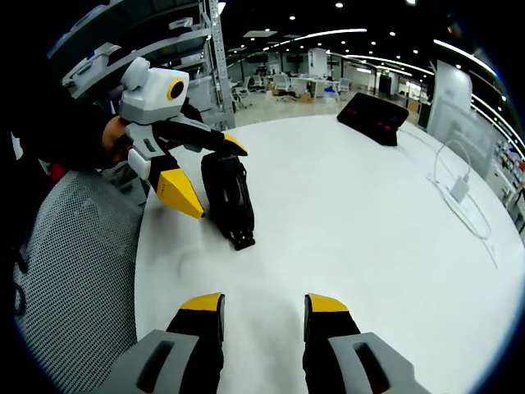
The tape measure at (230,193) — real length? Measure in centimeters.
~11.4 centimeters
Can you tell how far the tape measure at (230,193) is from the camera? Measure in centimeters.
~18.4 centimeters
